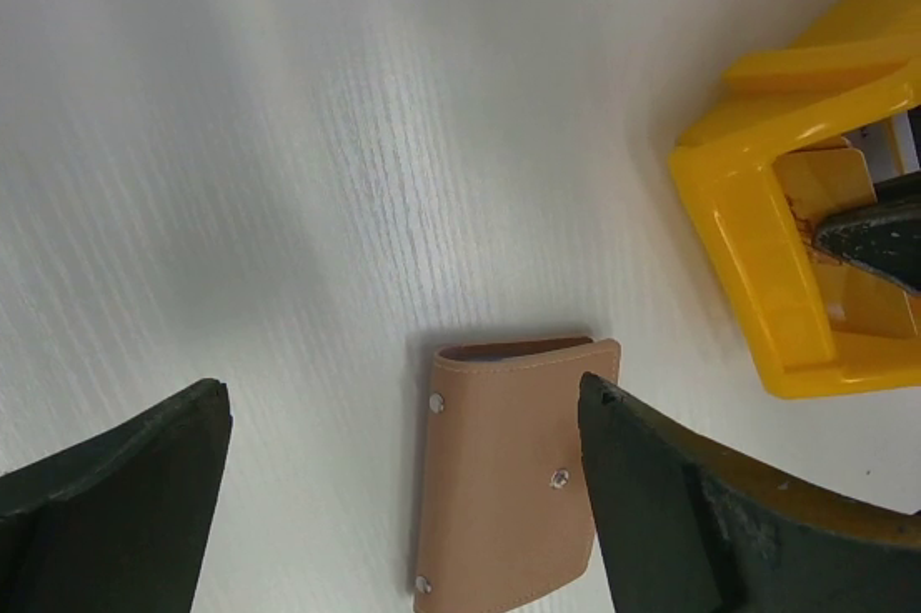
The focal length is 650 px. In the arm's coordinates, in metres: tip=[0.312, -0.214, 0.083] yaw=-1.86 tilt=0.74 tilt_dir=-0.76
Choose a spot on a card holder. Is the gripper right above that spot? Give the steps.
Card holder: at (508, 527)
Where the gripper would land: (321, 327)
Error right in the picture: about 0.065 m
Error up in the picture: about -0.080 m
Picture right, in the arm's axes = (cos(yaw), sin(yaw)) = (cos(-1.86), sin(-1.86)) = (-0.285, -0.958)
Picture up, in the arm's axes = (-sin(yaw), cos(yaw)) = (0.958, -0.285)
Move = error right * picture right + error up * picture up = 0.065 * (-0.285, -0.958) + (-0.080) * (0.958, -0.285) = (-0.095, -0.039) m
New position = tip + move = (0.312, -0.214) + (-0.095, -0.039) = (0.217, -0.253) m
Distance to move = sqrt((-0.095)^2 + (-0.039)^2) = 0.103 m
Lined up (within 0.02 m)? 0.103 >= 0.02, so no
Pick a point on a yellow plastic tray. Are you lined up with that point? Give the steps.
Yellow plastic tray: at (830, 330)
Where the gripper would land: (321, 327)
Error right in the picture: about 0.184 m
Error up in the picture: about -0.010 m
Picture right, in the arm's axes = (cos(yaw), sin(yaw)) = (cos(-1.86), sin(-1.86)) = (-0.285, -0.958)
Picture up, in the arm's axes = (-sin(yaw), cos(yaw)) = (0.958, -0.285)
Move = error right * picture right + error up * picture up = 0.184 * (-0.285, -0.958) + (-0.010) * (0.958, -0.285) = (-0.062, -0.173) m
New position = tip + move = (0.312, -0.214) + (-0.062, -0.173) = (0.250, -0.387) m
Distance to move = sqrt((-0.062)^2 + (-0.173)^2) = 0.184 m
Lined up (within 0.02 m)? 0.184 >= 0.02, so no
